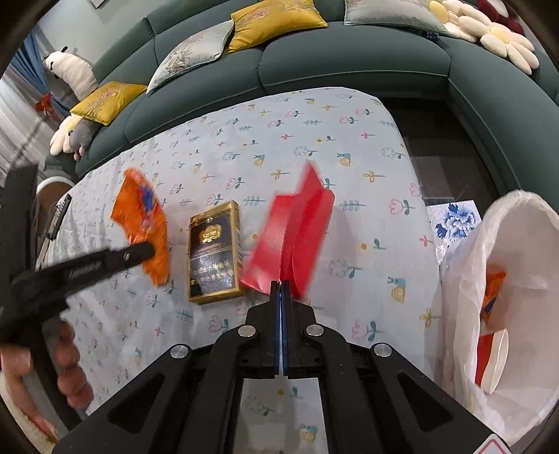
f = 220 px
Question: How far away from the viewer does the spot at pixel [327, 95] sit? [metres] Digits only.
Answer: 0.273

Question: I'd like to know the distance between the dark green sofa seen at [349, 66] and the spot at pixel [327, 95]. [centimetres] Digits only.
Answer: 43.3

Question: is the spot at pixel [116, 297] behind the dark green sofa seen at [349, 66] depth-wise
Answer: Nope.

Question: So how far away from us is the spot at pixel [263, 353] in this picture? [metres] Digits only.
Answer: 0.070

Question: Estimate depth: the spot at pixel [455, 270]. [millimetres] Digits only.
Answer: 129

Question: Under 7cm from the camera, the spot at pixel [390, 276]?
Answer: Nope.

